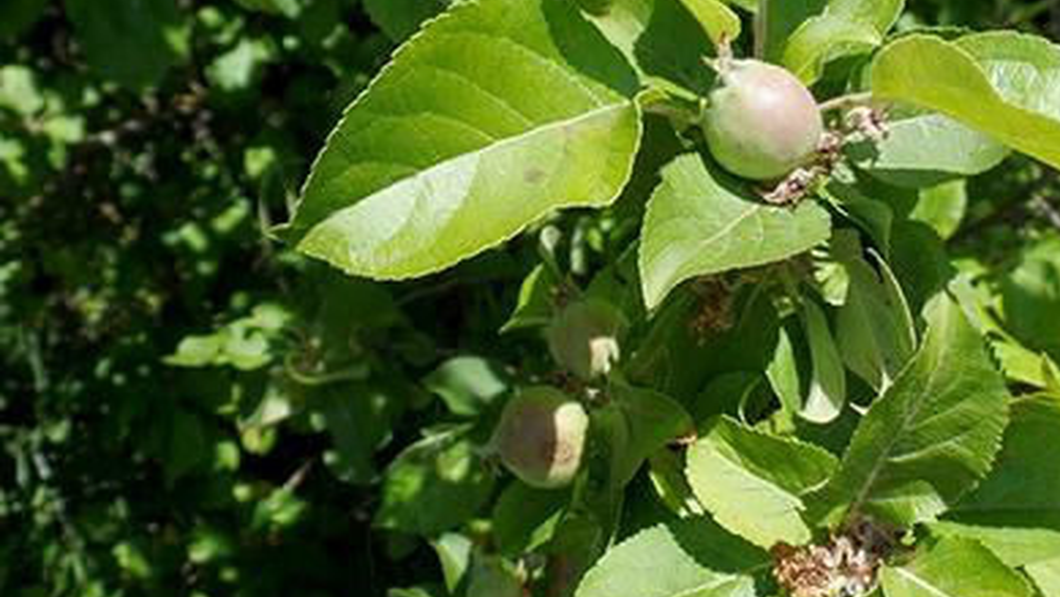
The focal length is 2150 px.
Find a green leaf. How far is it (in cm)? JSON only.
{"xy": [472, 140], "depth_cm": 39.6}
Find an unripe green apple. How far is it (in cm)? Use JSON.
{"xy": [761, 121], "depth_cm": 39.6}
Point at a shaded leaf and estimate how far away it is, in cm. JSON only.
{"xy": [927, 426], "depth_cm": 41.4}
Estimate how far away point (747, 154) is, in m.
0.398
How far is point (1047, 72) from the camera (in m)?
0.393
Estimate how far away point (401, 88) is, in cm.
39.2
